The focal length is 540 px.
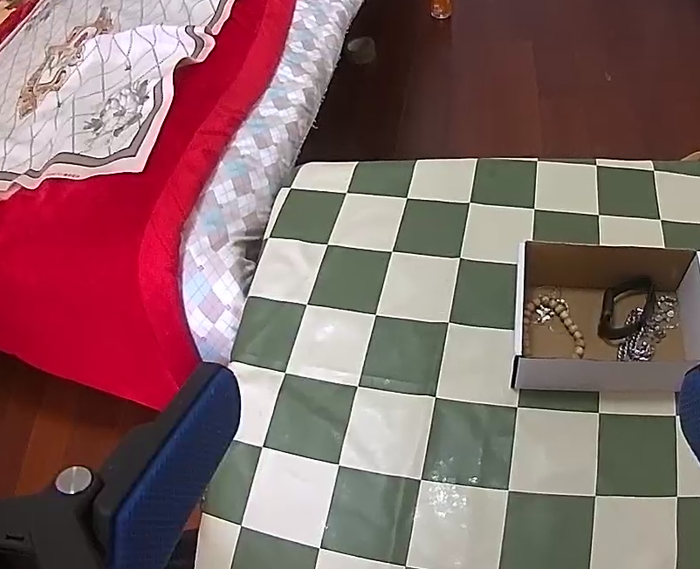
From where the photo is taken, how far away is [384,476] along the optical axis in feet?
1.50

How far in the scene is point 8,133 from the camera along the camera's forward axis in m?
0.86

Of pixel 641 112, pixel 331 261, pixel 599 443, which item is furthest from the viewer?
pixel 641 112

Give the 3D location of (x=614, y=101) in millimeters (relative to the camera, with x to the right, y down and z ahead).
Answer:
(726, -503, 1294)

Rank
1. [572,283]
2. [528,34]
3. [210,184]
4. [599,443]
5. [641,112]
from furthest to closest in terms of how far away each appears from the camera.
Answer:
1. [528,34]
2. [641,112]
3. [210,184]
4. [572,283]
5. [599,443]

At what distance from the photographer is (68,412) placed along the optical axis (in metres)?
1.06

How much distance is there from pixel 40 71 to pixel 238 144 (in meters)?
0.67

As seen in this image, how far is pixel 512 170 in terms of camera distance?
2.057ft

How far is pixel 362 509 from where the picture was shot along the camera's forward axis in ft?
1.46

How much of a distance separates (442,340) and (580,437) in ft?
0.54

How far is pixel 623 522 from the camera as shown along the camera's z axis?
0.39 meters

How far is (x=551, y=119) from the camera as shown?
4.245 feet

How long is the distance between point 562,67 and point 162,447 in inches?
63.73

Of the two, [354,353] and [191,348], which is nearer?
[354,353]

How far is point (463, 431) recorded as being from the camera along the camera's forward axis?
0.47m

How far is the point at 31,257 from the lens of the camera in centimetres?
64.2

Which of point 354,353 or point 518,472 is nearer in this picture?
point 518,472

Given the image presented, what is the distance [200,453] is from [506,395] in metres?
0.42

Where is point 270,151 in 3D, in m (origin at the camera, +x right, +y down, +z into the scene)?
(-0.116, -0.183, 0.733)

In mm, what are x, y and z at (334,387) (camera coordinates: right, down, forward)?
(-17, 101, 517)

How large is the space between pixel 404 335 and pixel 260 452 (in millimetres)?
185

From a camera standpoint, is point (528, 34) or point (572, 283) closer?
point (572, 283)

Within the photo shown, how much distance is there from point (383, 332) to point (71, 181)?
482 mm
